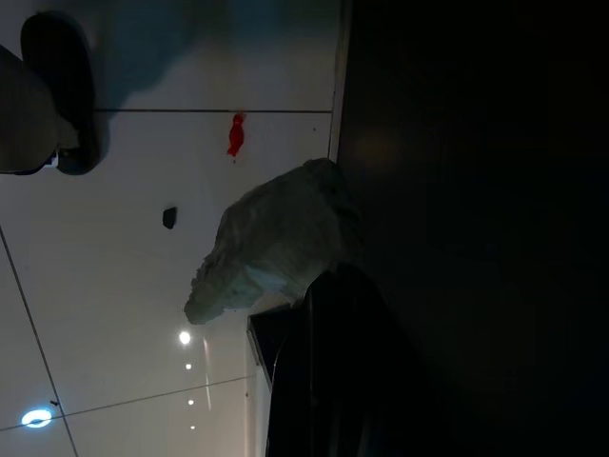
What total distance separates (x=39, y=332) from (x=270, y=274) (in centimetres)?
70.0

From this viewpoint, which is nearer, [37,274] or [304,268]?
[304,268]

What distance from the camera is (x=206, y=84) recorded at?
0.558m

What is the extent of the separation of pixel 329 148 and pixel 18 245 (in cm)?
50.3

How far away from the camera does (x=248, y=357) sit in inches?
32.57

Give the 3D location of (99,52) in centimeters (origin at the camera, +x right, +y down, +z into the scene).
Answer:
(-26.8, -22.5, 50.2)

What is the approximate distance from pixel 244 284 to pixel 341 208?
0.043 metres

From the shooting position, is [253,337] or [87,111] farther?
[253,337]

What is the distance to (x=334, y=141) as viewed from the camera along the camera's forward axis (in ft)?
2.151

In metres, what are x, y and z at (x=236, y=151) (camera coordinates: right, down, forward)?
(-0.107, -0.115, 0.611)

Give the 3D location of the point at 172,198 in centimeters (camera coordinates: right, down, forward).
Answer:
(-20.8, -4.1, 61.0)

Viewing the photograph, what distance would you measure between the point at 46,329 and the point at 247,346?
368 millimetres

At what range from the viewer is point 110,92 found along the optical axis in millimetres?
526

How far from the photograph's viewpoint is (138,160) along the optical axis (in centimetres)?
57.0

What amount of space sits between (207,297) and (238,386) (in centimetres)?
78.6

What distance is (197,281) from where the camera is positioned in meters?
0.152

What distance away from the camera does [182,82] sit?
54.8 centimetres

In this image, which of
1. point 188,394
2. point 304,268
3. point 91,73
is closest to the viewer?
point 304,268

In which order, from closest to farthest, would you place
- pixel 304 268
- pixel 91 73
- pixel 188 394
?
pixel 304 268 → pixel 91 73 → pixel 188 394

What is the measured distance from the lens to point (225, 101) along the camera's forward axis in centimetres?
57.5

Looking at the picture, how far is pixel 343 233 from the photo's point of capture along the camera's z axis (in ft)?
0.383

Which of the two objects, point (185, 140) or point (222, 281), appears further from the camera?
point (185, 140)

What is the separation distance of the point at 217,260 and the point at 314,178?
0.157 ft
